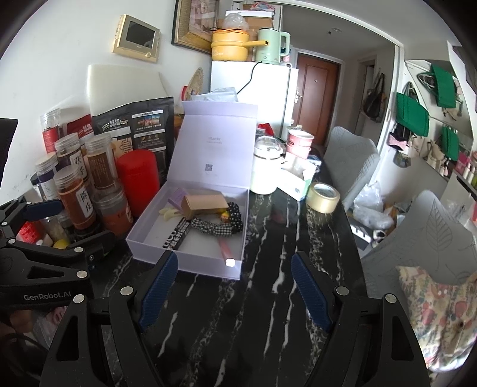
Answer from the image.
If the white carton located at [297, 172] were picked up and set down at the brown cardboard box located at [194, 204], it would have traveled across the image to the left.
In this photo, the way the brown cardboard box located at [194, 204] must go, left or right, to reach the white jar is right.
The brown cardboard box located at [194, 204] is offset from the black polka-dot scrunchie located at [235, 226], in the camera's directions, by 8.8 centimeters left, 4.5 centimeters up and 0.1 centimeters back.
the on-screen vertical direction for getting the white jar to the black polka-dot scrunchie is down
